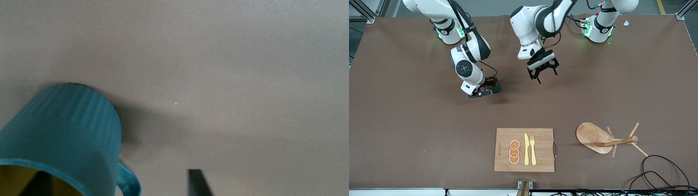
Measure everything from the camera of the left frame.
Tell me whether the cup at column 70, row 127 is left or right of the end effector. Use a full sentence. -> The cup at column 70, row 127 is positioned to the gripper's left.
